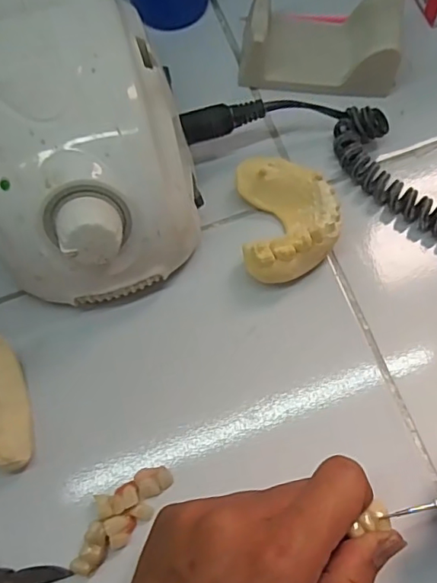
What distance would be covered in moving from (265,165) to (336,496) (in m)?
0.183

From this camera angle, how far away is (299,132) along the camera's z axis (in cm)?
33.4

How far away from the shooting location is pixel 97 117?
254mm

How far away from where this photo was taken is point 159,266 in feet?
0.939

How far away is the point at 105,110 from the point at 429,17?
22.4 cm

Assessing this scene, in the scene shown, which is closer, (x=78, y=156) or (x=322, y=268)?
(x=78, y=156)

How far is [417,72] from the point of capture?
1.129 feet

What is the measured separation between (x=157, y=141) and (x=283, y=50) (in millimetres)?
139

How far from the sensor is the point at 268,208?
31.1 centimetres

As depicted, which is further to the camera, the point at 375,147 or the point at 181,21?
the point at 181,21

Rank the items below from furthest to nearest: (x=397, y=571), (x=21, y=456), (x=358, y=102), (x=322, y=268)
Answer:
(x=358, y=102), (x=322, y=268), (x=21, y=456), (x=397, y=571)

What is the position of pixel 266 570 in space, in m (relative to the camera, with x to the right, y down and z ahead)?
(0.017, 0.100, 0.180)

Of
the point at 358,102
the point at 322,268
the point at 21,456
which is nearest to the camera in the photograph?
the point at 21,456

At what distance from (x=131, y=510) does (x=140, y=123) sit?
182 millimetres

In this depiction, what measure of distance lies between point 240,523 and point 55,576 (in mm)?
110

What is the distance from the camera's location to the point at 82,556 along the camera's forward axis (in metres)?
0.245

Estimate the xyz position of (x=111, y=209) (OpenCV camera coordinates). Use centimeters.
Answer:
(-4.7, -3.5, 25.3)

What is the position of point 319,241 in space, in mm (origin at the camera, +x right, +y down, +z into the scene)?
(53, -25, 282)

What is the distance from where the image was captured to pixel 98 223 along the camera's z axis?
0.809ft

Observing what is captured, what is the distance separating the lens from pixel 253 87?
34.8 cm

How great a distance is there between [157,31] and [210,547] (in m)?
0.310

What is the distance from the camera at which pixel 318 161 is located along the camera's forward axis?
32.7 centimetres
